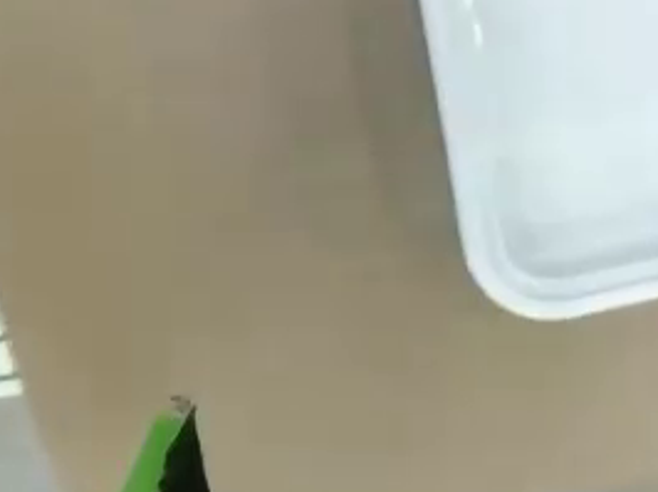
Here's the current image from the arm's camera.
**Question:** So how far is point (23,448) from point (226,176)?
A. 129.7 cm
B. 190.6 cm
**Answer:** A

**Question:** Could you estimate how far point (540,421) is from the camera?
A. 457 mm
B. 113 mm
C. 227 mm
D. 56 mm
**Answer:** A

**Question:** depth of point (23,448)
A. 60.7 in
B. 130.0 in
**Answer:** A

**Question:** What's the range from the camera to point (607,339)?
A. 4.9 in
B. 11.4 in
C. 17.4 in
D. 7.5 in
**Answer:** C

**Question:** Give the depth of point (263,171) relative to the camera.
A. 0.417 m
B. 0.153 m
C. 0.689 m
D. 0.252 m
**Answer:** A

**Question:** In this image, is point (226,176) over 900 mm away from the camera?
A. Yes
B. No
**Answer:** B

